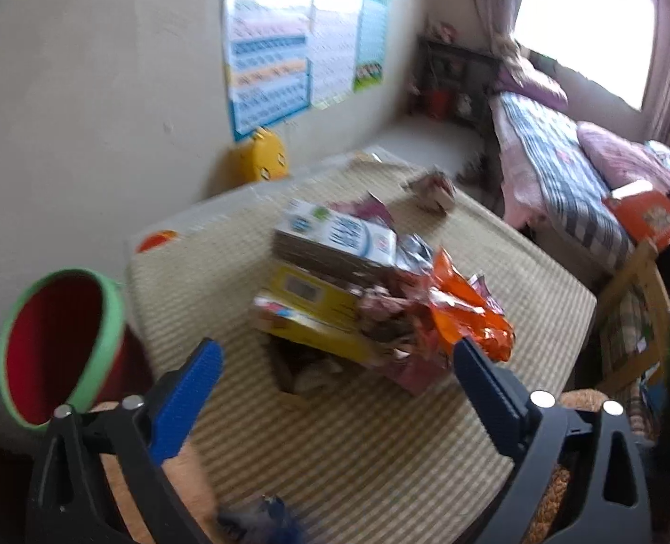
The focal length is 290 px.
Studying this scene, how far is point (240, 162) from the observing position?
29.30 inches

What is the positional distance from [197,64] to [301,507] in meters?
0.744

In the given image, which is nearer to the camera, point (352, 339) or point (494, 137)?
point (352, 339)

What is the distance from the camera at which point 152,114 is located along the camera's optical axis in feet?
1.405

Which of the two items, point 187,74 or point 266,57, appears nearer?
point 187,74

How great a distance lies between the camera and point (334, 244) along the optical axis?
0.799 feet

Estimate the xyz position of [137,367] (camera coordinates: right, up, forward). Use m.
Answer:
(-0.202, -0.100, 0.234)

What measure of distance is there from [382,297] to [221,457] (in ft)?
0.615

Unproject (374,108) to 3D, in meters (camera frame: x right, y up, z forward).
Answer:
(0.224, 0.936, 1.466)

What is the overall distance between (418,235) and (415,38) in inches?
85.86

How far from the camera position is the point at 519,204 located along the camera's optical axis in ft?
1.616

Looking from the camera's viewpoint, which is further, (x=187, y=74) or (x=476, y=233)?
(x=187, y=74)

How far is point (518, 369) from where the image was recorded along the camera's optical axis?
0.254 meters

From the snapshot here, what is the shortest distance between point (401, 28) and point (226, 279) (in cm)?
189.5

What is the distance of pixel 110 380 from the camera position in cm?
19.1

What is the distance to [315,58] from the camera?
80.3 cm

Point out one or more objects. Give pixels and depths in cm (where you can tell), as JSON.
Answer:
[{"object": "yellow box", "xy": [310, 314], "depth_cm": 23.1}, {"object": "yellow duck toy", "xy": [262, 156], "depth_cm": 70.9}, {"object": "wooden chair", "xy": [632, 320]}, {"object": "blue wrapper", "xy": [270, 523]}, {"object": "white-blue carton", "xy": [340, 236], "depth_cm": 25.1}, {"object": "bed", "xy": [562, 184], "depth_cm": 45.8}]

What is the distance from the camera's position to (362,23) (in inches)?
36.49
